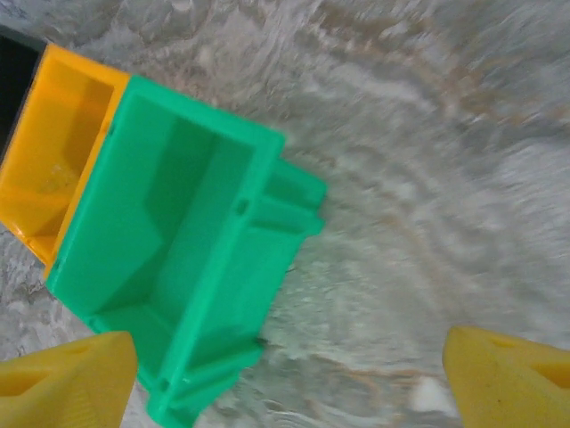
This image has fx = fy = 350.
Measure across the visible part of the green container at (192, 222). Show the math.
True span ≈ 12.9 cm
Edges: (74, 218), (272, 300)
Span in pixels = sqrt((272 - 74)^2 + (300 - 218)^2) = 214 px
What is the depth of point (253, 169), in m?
0.15
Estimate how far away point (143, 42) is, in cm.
33.9
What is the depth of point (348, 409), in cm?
18.9
